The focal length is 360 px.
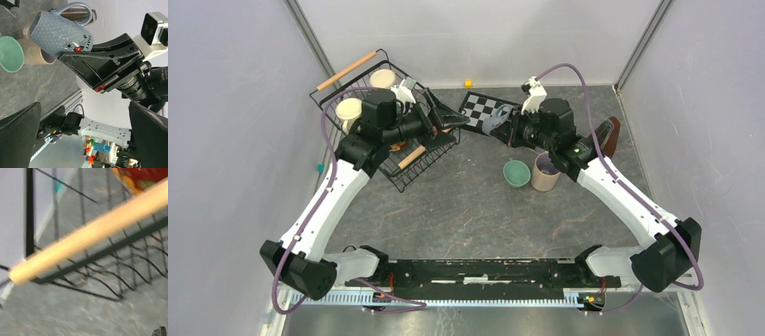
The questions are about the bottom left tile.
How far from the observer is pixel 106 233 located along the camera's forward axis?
32.7cm

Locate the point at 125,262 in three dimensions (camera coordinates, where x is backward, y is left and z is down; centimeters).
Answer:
(-57.0, -6.4, 1.6)

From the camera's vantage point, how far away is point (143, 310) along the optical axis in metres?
0.513

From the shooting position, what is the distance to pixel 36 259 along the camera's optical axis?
37.6 centimetres

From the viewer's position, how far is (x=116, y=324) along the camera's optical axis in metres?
0.540

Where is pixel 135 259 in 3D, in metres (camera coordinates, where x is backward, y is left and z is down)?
(-0.557, -0.078, 0.010)

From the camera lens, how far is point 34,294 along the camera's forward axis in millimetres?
706

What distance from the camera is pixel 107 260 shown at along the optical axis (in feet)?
1.971

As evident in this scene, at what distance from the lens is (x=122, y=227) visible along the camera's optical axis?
1.042ft

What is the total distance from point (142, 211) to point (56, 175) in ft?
1.703

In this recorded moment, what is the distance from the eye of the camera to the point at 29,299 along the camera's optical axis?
71.2cm

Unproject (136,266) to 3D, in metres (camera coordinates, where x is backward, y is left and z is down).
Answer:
(-0.550, -0.078, 0.021)

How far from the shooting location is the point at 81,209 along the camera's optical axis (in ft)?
2.289
